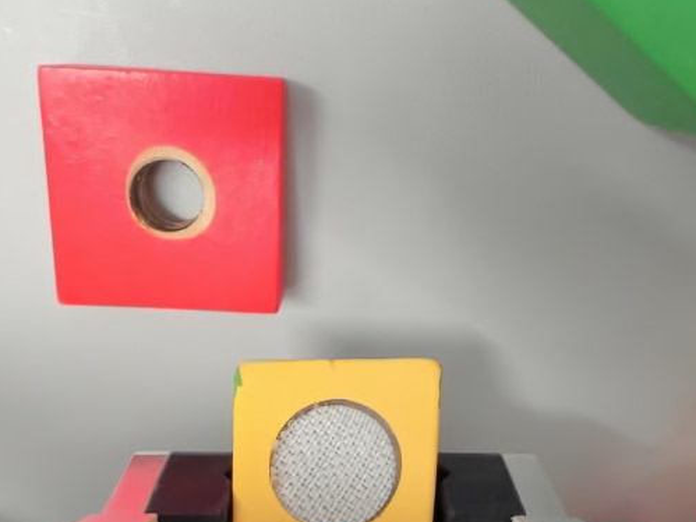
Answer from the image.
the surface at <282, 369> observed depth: 9.1 cm
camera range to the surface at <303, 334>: 12.2 cm
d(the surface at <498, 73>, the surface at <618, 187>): 2.7 cm
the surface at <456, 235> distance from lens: 11.7 cm
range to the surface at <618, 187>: 11.4 cm
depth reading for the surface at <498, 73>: 11.0 cm
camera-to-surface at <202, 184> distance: 10.7 cm
